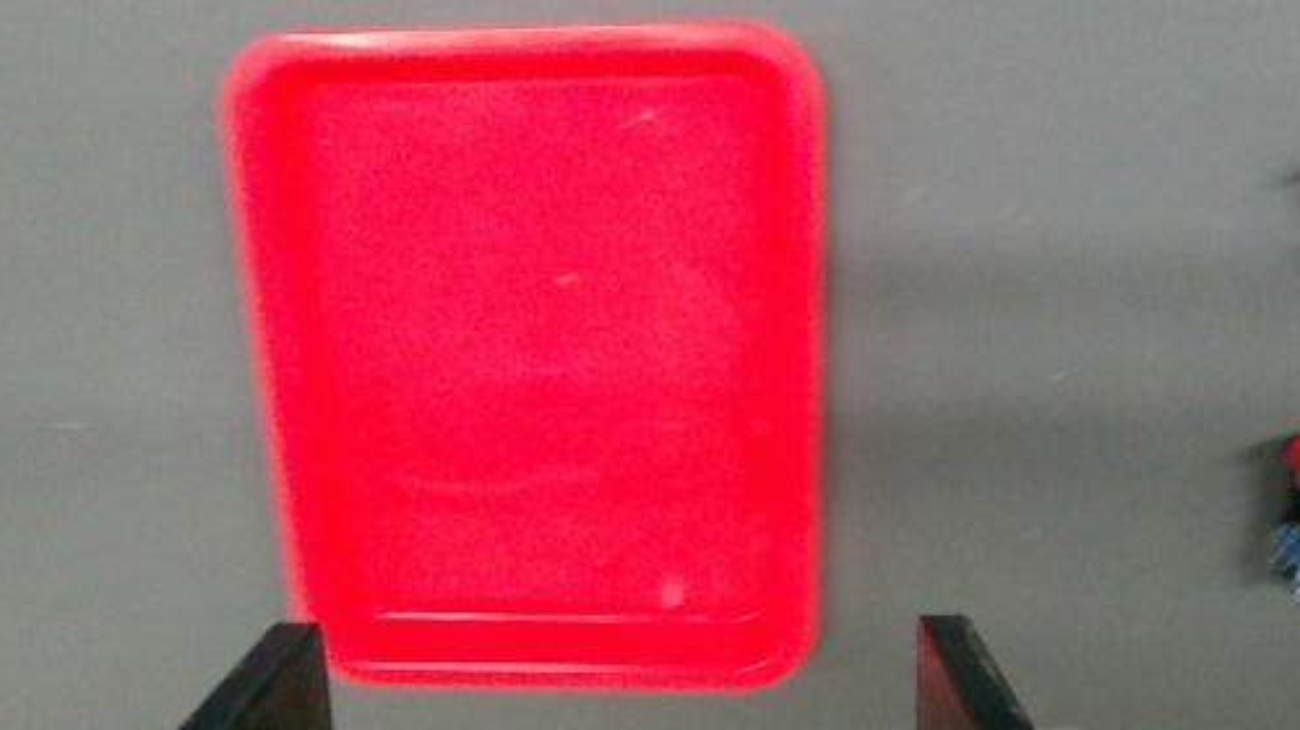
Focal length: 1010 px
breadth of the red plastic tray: 0.273 meters
